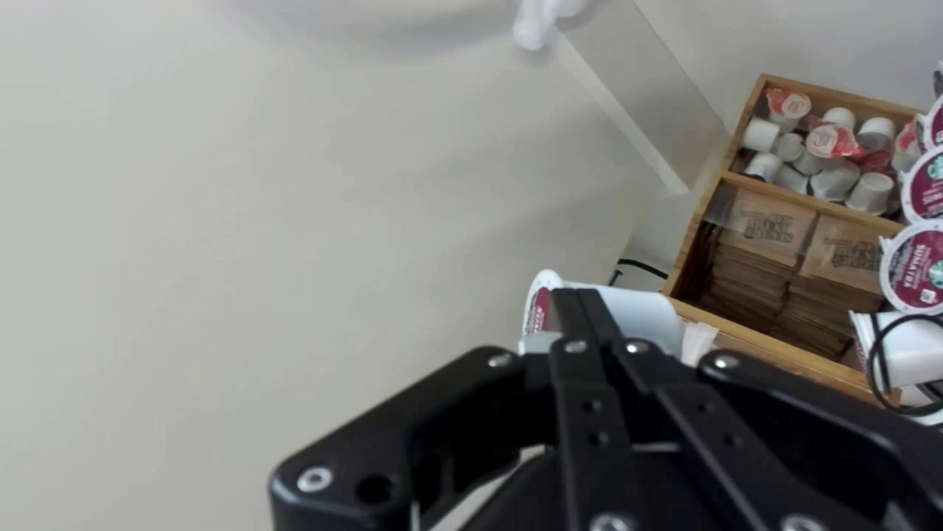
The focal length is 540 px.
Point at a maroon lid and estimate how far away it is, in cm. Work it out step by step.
Pixel: (917, 266)
Endpoints: (910, 224), (910, 313)
Size in pixels = 313 - 224 = 89 px
Physical size ≈ 5.1 cm
Depth = focal length * physical size / size in pixels = 540 * 5.1 / 89 = 30.9 cm
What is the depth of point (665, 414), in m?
0.098
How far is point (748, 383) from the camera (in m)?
0.113
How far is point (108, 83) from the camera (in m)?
0.325
